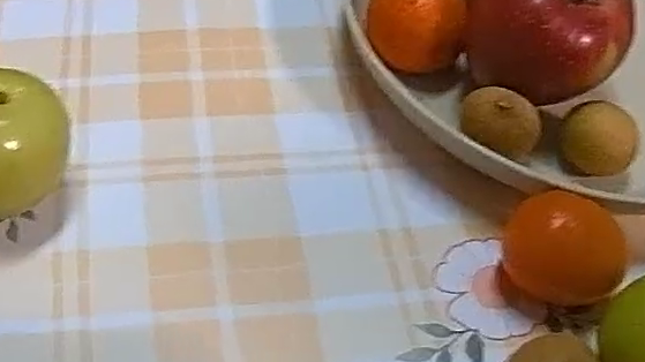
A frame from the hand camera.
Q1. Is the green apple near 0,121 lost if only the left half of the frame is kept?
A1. no

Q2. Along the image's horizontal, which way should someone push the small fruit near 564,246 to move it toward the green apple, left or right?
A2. left

